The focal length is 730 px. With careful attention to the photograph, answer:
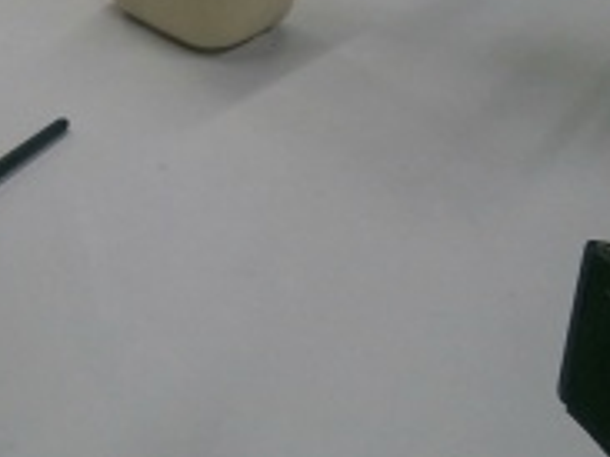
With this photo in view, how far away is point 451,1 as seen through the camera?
1.639 feet

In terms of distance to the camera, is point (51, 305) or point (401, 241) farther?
point (401, 241)

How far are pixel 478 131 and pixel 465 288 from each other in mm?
123

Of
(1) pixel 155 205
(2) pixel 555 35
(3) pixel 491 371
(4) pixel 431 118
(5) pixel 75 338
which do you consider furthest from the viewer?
(2) pixel 555 35

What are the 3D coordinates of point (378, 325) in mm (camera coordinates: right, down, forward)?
(24, 33, 250)

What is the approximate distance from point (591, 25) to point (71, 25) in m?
0.34

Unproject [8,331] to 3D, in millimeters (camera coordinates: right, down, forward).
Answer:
(-88, 31, 204)

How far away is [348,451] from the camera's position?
0.678 feet

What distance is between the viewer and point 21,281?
0.725 feet

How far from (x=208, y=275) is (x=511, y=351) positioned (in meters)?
0.11

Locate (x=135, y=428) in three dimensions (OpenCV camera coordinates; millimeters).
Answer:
(-47, 55, 192)

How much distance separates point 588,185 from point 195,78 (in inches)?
7.48

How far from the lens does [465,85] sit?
41.3 centimetres

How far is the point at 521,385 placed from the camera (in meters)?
0.25

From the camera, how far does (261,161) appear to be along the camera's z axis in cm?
30.9

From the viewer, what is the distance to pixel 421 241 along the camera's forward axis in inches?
11.58

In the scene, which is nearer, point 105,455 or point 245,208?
point 105,455

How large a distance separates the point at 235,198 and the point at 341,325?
0.07m

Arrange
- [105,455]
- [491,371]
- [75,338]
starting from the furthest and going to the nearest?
[491,371] > [75,338] > [105,455]

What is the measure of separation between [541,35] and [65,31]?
29.9cm

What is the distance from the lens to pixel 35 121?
290 mm

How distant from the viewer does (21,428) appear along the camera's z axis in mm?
181
